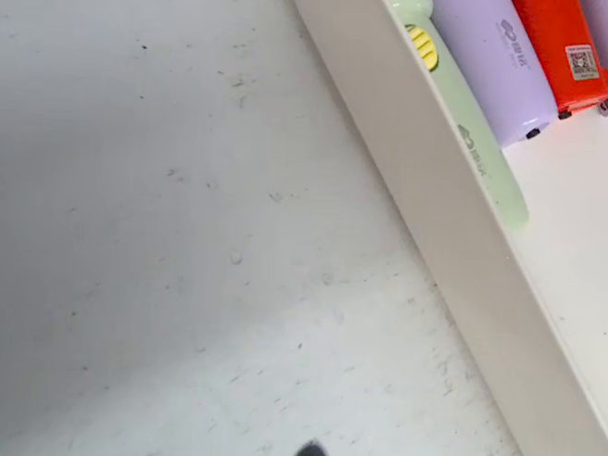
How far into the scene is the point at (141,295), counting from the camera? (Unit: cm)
23.0 cm
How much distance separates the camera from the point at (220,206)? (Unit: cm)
24.0 cm
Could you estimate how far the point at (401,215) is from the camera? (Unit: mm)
252 mm
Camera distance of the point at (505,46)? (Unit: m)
0.232 m
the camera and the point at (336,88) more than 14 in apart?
no
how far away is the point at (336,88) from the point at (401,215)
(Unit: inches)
2.2 in
